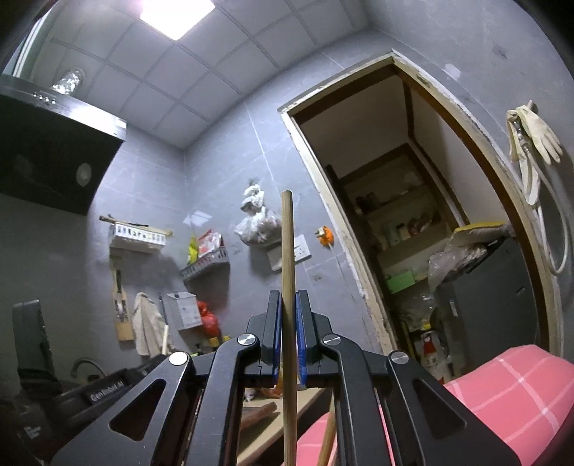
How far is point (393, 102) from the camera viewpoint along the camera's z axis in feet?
4.61

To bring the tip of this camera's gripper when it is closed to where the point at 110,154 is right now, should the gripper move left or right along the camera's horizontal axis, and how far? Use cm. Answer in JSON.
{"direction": "left", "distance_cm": 53.7}

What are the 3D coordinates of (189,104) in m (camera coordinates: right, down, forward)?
(-0.610, -0.865, 1.124)

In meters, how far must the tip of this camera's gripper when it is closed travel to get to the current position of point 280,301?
0.02

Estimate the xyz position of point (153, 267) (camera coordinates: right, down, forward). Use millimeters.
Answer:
(-607, 128, 881)

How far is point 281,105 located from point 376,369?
123.9cm

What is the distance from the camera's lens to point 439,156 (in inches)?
52.71

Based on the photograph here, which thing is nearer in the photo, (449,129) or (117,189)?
(117,189)

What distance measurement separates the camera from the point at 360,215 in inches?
78.54

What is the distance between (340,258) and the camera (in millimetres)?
763

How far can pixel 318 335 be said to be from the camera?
83 millimetres

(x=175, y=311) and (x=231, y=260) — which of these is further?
(x=231, y=260)

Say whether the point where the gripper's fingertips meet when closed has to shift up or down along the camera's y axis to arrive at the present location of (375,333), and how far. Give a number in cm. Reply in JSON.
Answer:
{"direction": "down", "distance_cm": 28.5}

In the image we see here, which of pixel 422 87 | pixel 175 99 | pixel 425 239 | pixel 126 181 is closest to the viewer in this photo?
pixel 422 87

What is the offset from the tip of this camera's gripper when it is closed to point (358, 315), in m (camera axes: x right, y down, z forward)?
(0.253, 0.225, 0.566)

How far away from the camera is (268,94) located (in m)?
1.11

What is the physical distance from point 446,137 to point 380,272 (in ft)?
3.46

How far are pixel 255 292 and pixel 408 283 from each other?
135.0cm

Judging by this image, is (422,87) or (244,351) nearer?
(244,351)

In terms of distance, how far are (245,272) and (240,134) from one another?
0.78m

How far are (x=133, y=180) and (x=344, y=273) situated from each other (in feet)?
3.71

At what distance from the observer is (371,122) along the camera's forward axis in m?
1.64

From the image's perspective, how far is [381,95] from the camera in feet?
4.36

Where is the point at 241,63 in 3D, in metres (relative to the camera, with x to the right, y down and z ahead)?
(-0.259, -1.046, 0.984)

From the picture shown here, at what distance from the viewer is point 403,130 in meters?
1.71

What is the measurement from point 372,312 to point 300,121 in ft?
3.33

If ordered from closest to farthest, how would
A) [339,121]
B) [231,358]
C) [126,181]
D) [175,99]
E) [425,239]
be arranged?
1. [231,358]
2. [126,181]
3. [175,99]
4. [339,121]
5. [425,239]
